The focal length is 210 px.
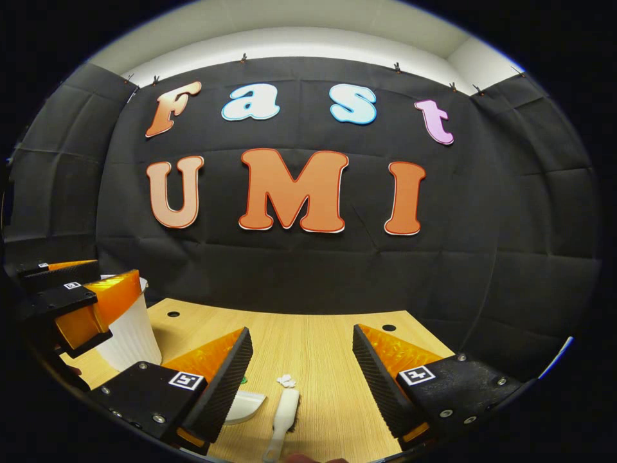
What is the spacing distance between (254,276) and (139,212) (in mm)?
548

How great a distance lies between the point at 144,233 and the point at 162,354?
51.1 cm

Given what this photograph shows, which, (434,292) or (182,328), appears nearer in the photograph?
(182,328)

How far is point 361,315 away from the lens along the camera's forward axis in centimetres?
70.3

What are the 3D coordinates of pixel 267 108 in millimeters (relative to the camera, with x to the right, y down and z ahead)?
(-141, -506, 613)

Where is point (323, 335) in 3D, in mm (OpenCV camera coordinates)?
(53, 371, 574)

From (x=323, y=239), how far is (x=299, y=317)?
333 mm

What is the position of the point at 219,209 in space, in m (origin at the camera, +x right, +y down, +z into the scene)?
(-0.293, -0.085, 0.633)

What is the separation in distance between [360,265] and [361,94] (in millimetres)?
751

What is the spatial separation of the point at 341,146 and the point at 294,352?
0.734m

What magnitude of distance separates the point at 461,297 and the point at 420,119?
0.868 meters

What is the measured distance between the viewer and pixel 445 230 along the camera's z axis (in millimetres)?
679

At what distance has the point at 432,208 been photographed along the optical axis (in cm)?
66.9

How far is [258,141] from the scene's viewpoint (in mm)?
616

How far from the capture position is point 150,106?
1.889 ft

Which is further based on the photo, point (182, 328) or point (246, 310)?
point (246, 310)

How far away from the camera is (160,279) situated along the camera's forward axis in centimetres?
64.4

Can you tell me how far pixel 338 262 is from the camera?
672 millimetres

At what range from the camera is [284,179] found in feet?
2.044

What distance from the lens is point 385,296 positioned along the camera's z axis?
700 millimetres
